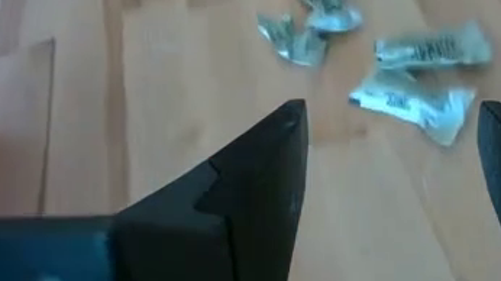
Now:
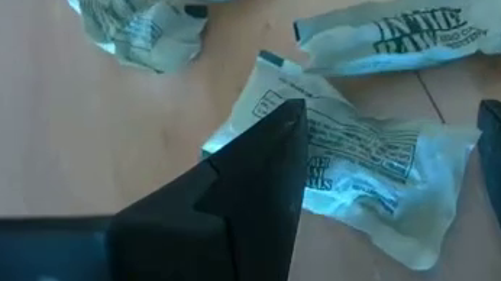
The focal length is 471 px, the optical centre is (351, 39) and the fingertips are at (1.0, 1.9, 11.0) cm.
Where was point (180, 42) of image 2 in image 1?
[319, 52]
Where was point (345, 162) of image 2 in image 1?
[415, 99]
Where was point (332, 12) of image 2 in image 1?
[391, 39]
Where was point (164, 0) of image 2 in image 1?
[309, 31]
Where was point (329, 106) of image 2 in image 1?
[403, 79]
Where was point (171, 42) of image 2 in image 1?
[315, 52]
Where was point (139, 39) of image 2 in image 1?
[300, 50]
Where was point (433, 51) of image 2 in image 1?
[439, 60]
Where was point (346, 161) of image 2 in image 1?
[416, 99]
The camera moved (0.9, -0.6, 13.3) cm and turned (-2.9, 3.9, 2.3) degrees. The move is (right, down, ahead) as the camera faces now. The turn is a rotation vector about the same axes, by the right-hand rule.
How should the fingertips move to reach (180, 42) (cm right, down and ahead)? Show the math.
Same point in image 1: (319, 52)
Lens distortion: small
With the camera's turn undone = (319, 52) rotated by (2.9, -3.9, -2.3) degrees = (287, 30)
Shift in x = 287 - 180 = 107 px
Pixels from centre = 287 - 351 = -64 px
Depth = (focal length * move right - pixels from centre * move ahead) / shift = (471 * 0.9 - (-64) * 13.3) / 107 = (423.9 - (-851.2)) / 107 = 1275.1 / 107 = 11.9 cm
Right of the camera = (x - centre x) * depth / focal length = (180 - 351) * 11.9 / 471 = -4.3 cm
Down from the camera = (y - centre y) * depth / focal length = (42 - 39) * 11.9 / 471 = 0.1 cm
From the fingertips = (right, down, depth) - fingertips = (-4.3, 0.1, 11.9) - (1.0, 1.9, 11.0) = (-5.3, -1.8, 0.9) cm
Between the fingers? no
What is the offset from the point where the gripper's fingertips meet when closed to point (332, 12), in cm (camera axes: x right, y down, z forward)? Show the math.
Same point in image 1: (391, 39)
Lens distortion: small
With the camera's turn undone = (391, 39) rotated by (2.9, -3.9, -2.3) degrees = (358, 14)
Shift in x = 358 - 332 = 26 px
Pixels from centre = 358 - 351 = 7 px
Depth = (focal length * move right - pixels from centre * move ahead) / shift = (471 * 0.9 - 7 * 13.3) / 26 = (423.9 - 93.1) / 26 = 330.8 / 26 = 12.7 cm
Right of the camera = (x - centre x) * depth / focal length = (332 - 351) * 12.7 / 471 = -0.5 cm
Down from the camera = (y - centre y) * depth / focal length = (12 - 39) * 12.7 / 471 = -0.7 cm
From the fingertips = (right, down, depth) - fingertips = (-0.5, -0.7, 12.7) - (1.0, 1.9, 11.0) = (-1.5, -2.6, 1.7) cm
Between the fingers? no
